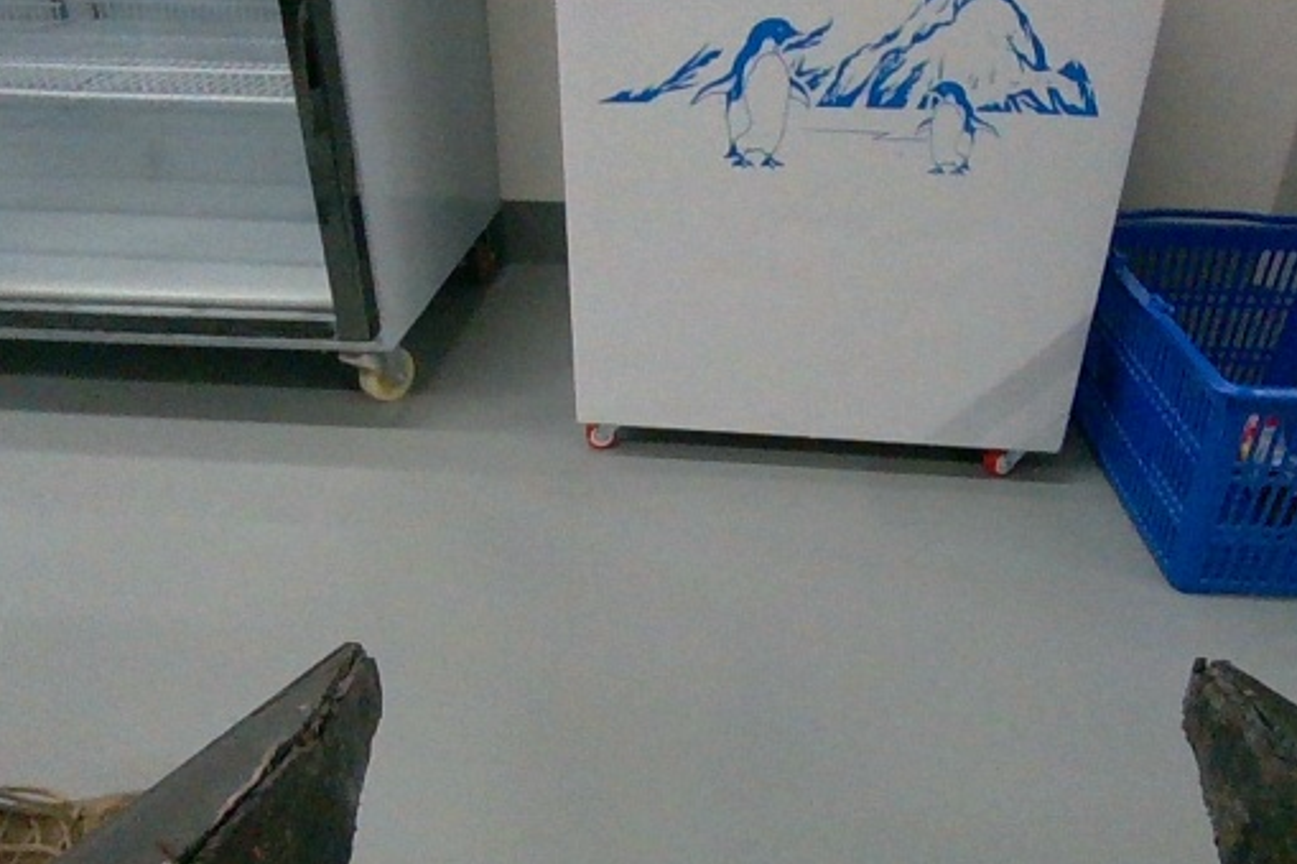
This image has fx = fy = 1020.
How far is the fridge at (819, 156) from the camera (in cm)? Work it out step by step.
Actual span ≈ 49.4 cm
Edge pixels: (566, 156), (1127, 156)
Span in pixels = 1127 - 566 = 561 px
Depth = focal length × actual span / span in pixels = 1020 × 49.4 / 561 = 89.8 cm
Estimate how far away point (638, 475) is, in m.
1.048
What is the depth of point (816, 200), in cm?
91.8
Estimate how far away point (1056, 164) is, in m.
0.882
